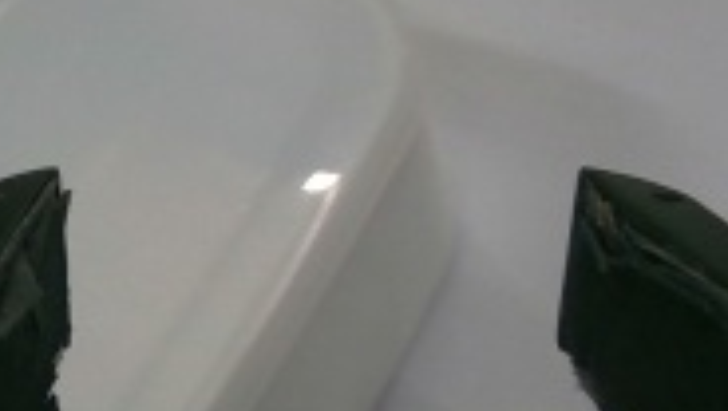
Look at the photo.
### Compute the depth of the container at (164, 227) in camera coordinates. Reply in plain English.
The distance from the camera to the container at (164, 227) is 13.8cm.

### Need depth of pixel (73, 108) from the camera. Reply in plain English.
Pixel (73, 108) appears at a camera distance of 15.8cm.

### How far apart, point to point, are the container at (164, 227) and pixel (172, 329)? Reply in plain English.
Measured point to point, the container at (164, 227) and pixel (172, 329) are 1.8cm apart.

